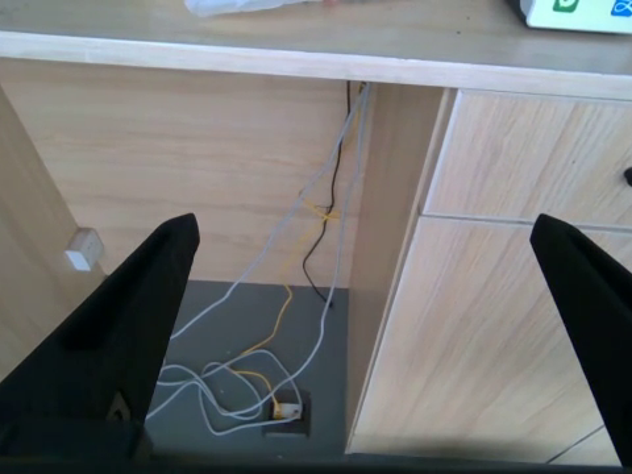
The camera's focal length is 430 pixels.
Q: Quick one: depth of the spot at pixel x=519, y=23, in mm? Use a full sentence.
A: The z-distance from the camera to the spot at pixel x=519, y=23 is 327 mm.
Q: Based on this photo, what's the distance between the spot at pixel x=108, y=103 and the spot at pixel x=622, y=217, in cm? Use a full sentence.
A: The segment joining the spot at pixel x=108, y=103 and the spot at pixel x=622, y=217 has a length of 97.6 cm.
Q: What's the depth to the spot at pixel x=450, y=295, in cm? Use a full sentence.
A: Relative to the camera, the spot at pixel x=450, y=295 sits at a depth of 46.7 cm.
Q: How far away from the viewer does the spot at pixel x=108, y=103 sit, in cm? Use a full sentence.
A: From where the picture was taken, the spot at pixel x=108, y=103 is about 97.8 cm away.
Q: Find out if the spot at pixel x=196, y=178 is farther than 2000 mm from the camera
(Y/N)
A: N
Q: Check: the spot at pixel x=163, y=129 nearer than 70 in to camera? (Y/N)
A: Y
